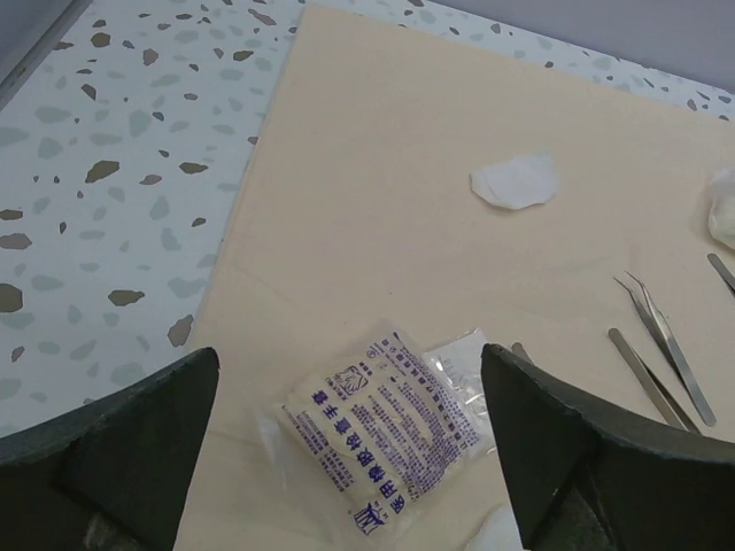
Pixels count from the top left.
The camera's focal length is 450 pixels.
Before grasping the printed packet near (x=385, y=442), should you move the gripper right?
Yes.
